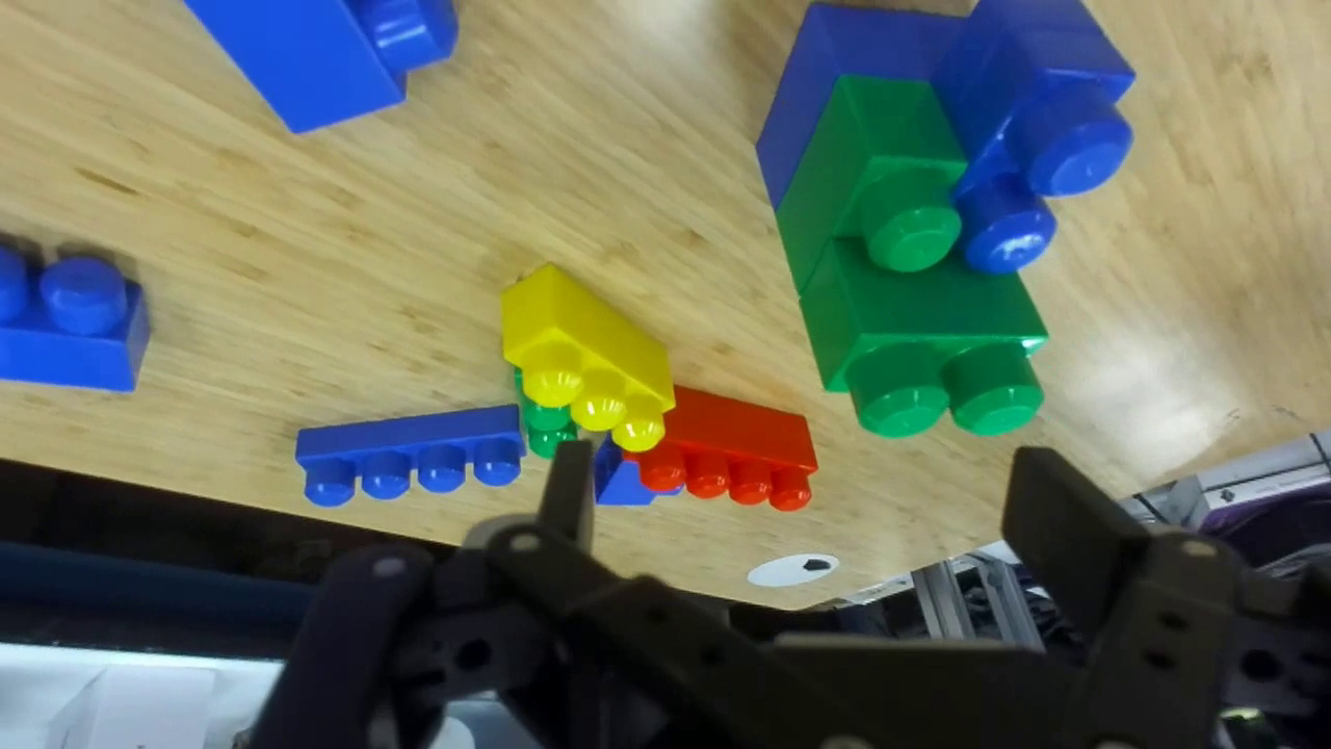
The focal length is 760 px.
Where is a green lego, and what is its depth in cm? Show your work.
Pixel: (927, 336)
Edge pixels: (810, 333), (1033, 351)
Size in the image = √((1033 - 810)² + (351 - 333)²) = 224 px
Physical size ≈ 6.8 cm
Distance from the camera = focal length · physical size / size in the image = 760 · 6.8 / 224 = 23.1 cm
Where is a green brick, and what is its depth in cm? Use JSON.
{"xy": [547, 424], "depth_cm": 39.8}
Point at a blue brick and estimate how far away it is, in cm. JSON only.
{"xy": [325, 53], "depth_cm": 21.5}
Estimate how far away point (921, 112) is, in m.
0.233
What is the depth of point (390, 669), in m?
0.090
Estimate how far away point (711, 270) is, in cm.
37.0
